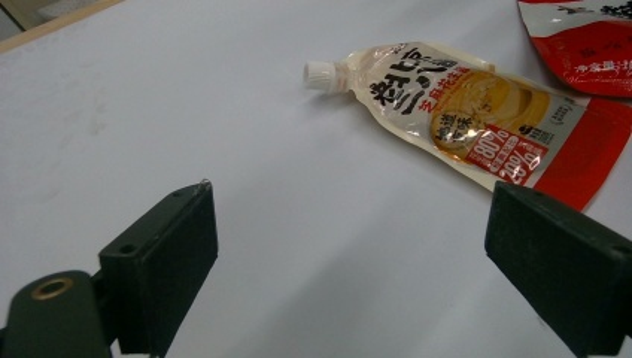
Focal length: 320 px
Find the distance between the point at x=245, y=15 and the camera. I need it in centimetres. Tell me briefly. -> Roughly 29.8 cm.
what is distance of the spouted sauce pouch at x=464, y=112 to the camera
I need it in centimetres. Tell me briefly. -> Roughly 17.7 cm.
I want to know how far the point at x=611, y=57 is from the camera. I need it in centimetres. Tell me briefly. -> The depth is 18.2 cm.
